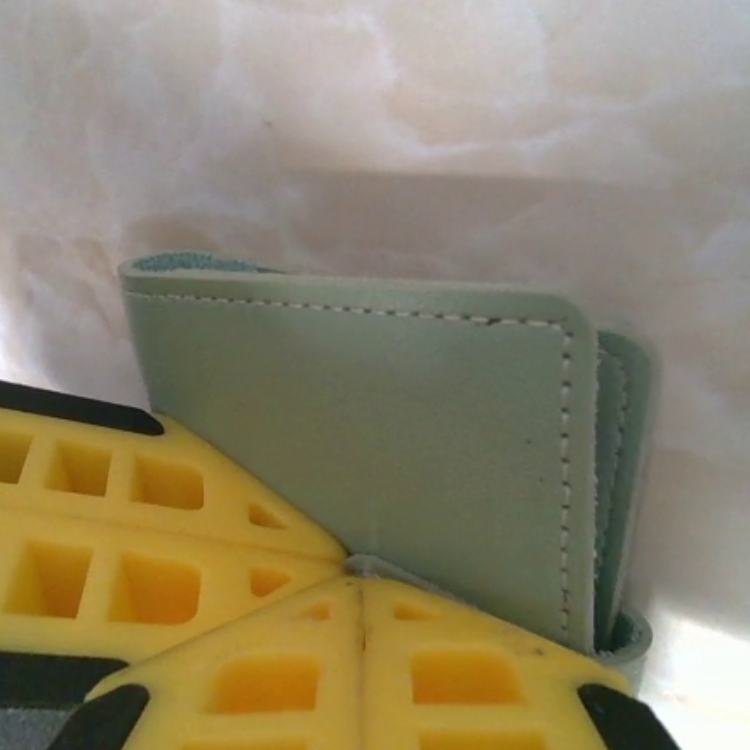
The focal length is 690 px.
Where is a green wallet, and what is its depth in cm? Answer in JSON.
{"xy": [455, 425], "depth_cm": 7.3}
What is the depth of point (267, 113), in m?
0.09
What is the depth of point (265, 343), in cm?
8.5
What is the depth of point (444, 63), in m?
0.07
